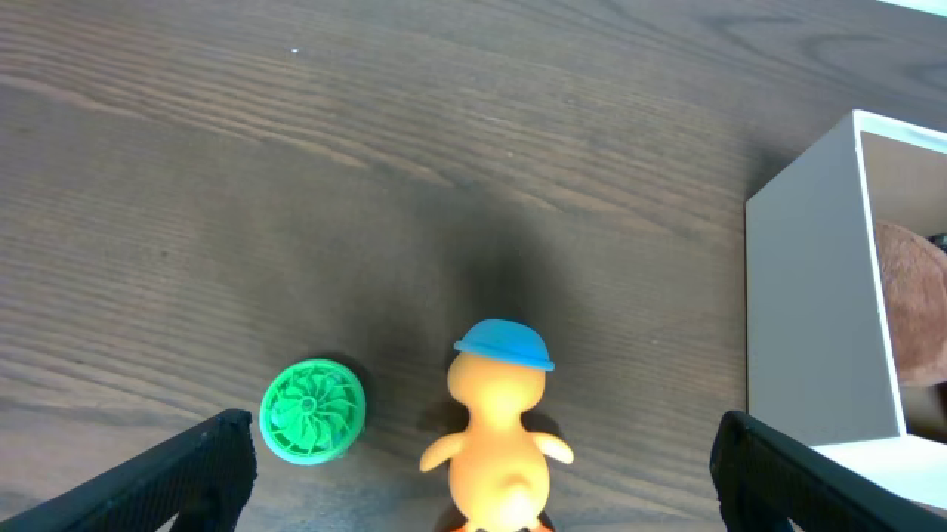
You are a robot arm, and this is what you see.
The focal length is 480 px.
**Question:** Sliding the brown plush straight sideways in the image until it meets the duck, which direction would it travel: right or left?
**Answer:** Left.

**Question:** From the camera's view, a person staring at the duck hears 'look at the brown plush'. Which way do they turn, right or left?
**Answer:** Right.

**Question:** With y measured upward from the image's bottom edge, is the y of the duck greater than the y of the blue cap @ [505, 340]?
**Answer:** No.

